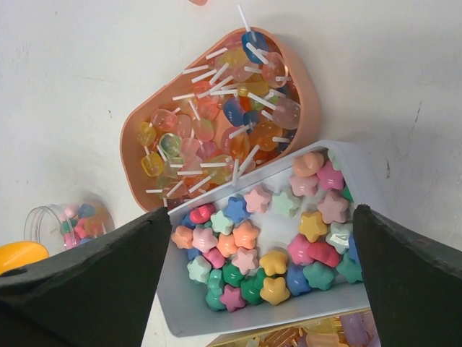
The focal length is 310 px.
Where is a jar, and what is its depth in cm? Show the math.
Pixel: (63, 225)
Edges: (24, 238), (105, 208)
Size in pixels = √((105 - 24)² + (238 - 208)²) = 86 px
Physical size ≈ 10.1 cm
Depth = focal length · physical size / size in pixels = 310 · 10.1 / 86 = 36.4 cm
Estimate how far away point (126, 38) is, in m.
0.349
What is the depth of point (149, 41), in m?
0.330
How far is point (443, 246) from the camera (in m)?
0.094
